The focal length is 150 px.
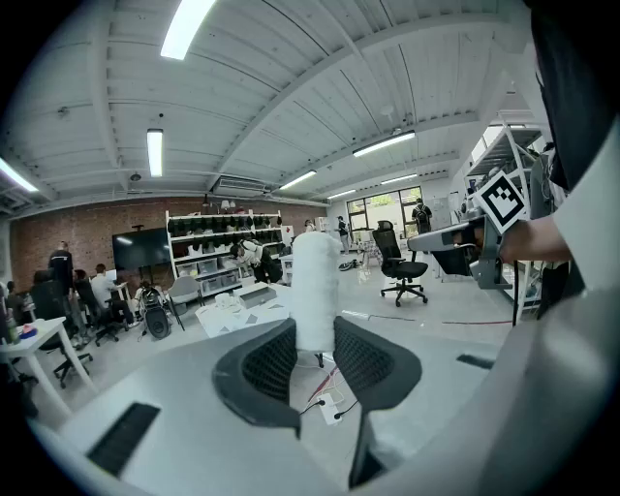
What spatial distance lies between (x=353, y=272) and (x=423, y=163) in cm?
388.5

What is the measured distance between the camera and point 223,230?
318.0cm

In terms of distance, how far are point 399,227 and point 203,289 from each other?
6188mm

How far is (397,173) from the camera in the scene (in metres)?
4.231

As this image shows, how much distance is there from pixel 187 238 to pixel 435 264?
5.010m

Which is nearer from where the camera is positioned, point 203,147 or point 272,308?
point 272,308

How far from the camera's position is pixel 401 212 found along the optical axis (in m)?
4.694

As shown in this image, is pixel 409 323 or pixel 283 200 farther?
pixel 283 200

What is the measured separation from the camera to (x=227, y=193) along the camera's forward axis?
3.595 metres

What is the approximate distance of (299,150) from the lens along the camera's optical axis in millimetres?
2823

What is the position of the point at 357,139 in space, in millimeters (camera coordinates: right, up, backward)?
(963, 2232, -2562)

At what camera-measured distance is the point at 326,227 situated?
600.4cm

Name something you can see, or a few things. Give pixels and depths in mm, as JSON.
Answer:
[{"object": "white cylinder", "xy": [316, 287], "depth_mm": 97}]

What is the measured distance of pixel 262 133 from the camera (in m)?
2.063

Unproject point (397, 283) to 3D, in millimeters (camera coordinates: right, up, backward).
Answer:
(1449, -625, -2218)

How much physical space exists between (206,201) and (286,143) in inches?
87.26

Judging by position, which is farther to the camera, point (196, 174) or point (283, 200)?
point (283, 200)

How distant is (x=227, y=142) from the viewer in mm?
2055
